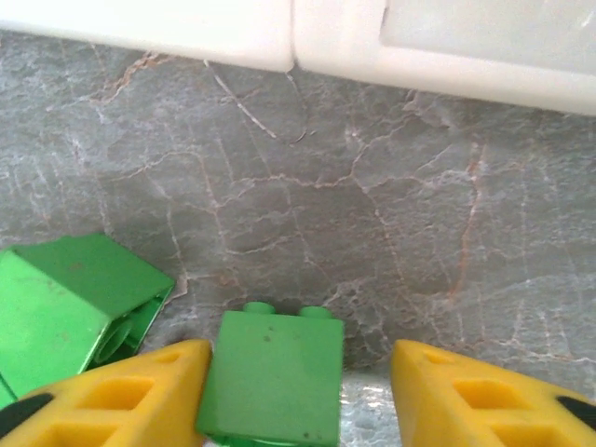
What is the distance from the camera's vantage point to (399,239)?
101 mm

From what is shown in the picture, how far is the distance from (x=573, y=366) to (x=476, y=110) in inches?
2.94

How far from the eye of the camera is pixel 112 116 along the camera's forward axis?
107 mm

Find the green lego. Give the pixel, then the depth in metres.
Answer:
[271,377], 0.084 metres

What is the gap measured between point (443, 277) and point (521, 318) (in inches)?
0.94

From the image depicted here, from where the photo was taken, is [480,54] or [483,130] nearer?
[480,54]

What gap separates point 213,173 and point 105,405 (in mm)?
62

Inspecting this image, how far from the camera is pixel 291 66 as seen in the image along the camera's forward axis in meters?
0.073

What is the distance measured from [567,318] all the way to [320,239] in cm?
7.0

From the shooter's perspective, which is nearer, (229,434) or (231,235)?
(229,434)

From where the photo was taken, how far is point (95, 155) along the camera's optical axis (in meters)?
0.109

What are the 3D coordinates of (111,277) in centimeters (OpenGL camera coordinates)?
(-4.8, -1.5, -9.2)

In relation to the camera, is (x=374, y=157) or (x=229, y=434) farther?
(x=374, y=157)

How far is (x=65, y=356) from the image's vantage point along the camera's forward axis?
0.081 meters

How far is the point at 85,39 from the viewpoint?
0.256 ft

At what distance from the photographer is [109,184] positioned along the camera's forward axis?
0.109 metres

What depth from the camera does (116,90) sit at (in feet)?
0.347

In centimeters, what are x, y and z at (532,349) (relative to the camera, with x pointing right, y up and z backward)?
(6.4, -3.6, -10.0)
